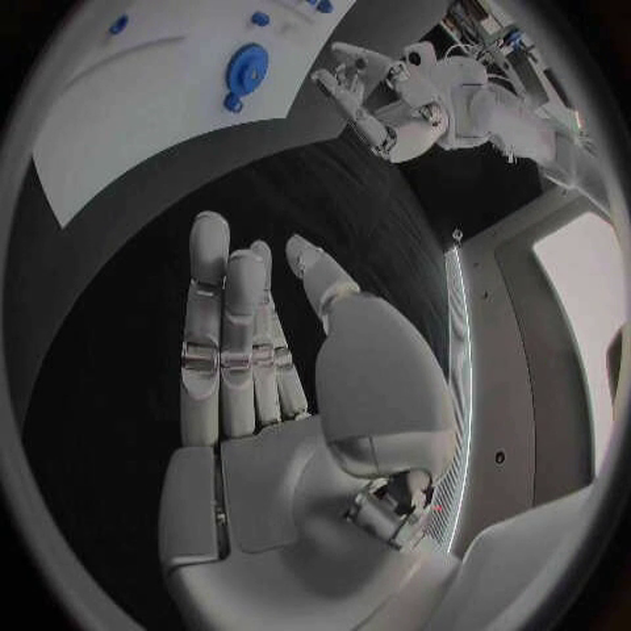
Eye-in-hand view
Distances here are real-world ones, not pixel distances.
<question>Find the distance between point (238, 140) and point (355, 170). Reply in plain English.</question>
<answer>The distance separating point (238, 140) and point (355, 170) is roughly 127.0 cm.</answer>
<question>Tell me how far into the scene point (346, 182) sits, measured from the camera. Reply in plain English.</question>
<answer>Point (346, 182) has a depth from the camera of 104.7 cm.</answer>
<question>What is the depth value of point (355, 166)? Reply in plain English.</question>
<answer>The camera's distance to point (355, 166) comes out to 122.0 cm.</answer>
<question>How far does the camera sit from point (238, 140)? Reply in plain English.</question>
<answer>The distance between the lens and point (238, 140) is 22.8 cm.</answer>
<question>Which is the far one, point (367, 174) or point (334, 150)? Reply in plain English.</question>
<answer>When point (367, 174) and point (334, 150) are compared by camera distance, the farther is point (367, 174).</answer>
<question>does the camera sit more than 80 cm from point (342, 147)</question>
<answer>yes</answer>
